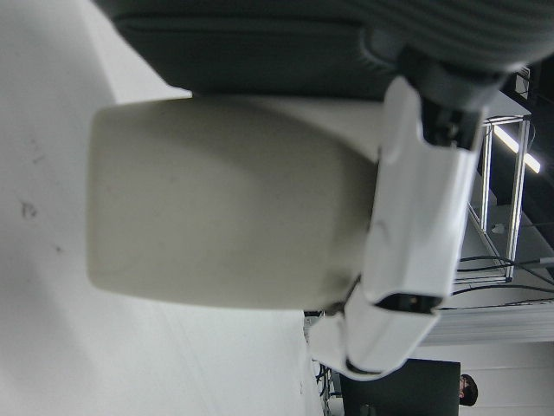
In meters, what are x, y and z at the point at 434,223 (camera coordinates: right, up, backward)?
(0.032, -0.003, -0.081)

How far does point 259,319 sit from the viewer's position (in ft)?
1.553

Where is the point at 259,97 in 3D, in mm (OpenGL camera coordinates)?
(-5, 28, -104)

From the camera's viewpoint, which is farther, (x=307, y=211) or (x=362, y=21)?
(x=307, y=211)

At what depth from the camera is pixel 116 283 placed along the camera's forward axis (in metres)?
0.105

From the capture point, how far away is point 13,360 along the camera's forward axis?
14.9 cm

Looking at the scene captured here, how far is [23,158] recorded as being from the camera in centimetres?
16.3

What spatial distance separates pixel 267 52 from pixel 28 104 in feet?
0.435

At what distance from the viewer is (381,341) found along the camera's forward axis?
0.314 ft

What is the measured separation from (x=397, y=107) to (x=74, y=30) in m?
0.189

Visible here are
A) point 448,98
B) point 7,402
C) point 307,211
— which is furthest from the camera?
point 7,402

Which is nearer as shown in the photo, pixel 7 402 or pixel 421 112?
pixel 421 112

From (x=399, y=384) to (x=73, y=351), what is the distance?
43.45 inches

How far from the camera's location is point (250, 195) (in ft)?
0.317

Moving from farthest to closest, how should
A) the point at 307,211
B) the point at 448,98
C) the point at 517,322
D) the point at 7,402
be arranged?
1. the point at 517,322
2. the point at 7,402
3. the point at 307,211
4. the point at 448,98

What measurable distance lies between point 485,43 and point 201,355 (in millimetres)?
298

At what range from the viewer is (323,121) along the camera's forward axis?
10.0cm

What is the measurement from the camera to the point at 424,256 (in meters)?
0.083

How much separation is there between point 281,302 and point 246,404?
0.339 meters

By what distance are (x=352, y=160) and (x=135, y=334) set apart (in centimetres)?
18.3

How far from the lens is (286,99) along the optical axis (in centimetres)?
10.4

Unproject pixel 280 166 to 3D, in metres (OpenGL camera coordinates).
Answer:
(0.001, 0.010, -0.097)

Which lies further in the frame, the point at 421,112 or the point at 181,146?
the point at 181,146
